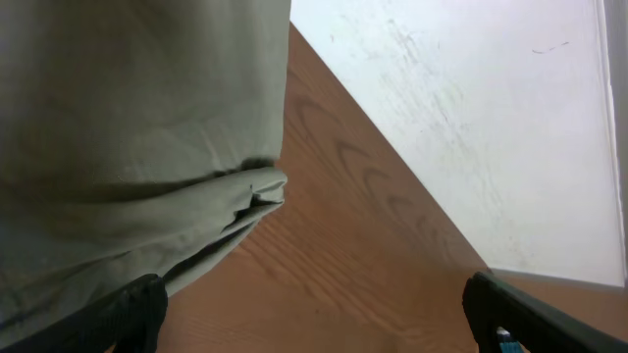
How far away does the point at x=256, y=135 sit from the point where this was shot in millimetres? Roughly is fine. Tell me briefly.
289 mm, roughly.
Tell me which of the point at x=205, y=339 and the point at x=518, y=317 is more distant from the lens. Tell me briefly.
The point at x=205, y=339.
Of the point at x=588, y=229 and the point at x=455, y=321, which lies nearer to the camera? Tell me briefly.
The point at x=588, y=229.
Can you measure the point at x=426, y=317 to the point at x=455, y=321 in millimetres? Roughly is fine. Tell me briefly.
Straight line: 194 mm.
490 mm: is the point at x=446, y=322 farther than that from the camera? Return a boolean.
True
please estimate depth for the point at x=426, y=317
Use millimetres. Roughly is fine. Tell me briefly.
The point at x=426, y=317 sits about 780 mm away.
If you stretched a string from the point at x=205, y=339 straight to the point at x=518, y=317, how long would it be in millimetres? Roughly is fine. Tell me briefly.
About 388 mm apart.
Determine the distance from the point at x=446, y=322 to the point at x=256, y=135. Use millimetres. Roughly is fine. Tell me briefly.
828 mm or so.
